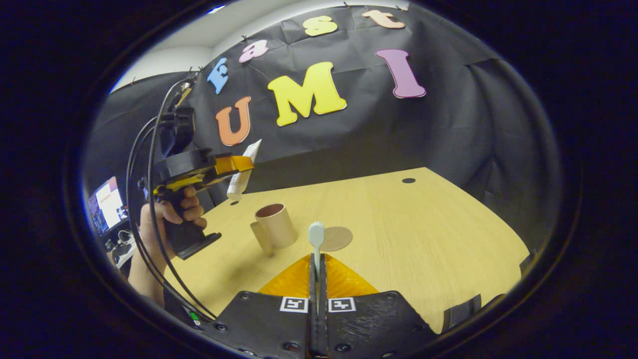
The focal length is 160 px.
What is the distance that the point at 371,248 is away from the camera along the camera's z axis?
0.302m

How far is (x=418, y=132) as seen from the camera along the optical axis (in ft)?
1.969

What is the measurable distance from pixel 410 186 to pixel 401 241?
32.3cm

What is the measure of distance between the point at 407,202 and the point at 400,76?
2.054 feet

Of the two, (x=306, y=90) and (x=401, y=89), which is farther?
(x=306, y=90)

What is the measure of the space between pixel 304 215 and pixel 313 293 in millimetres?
458

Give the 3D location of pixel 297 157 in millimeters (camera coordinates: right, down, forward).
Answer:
(-121, -156, 804)

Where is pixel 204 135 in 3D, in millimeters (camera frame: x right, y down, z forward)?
(-950, -442, 978)

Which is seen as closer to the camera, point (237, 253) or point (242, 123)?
point (237, 253)

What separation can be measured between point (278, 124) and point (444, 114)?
0.855 m

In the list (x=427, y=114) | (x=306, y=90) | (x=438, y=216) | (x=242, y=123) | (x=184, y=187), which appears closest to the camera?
(x=184, y=187)

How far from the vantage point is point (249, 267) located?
0.307 m

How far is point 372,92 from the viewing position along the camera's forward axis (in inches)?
23.15

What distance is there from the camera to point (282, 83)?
705 mm

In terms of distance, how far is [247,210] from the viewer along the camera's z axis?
69.1 cm

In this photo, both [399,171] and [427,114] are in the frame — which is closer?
[427,114]

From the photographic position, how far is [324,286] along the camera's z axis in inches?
3.44

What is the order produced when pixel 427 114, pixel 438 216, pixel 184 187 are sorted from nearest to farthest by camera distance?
1. pixel 184 187
2. pixel 438 216
3. pixel 427 114

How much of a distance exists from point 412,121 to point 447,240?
0.592 m

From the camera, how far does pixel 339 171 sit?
2.600 ft

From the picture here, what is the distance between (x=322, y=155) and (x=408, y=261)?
0.652m

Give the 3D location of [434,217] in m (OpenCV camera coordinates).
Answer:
(0.296, 0.098, 0.330)

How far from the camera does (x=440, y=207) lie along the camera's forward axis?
0.358 m
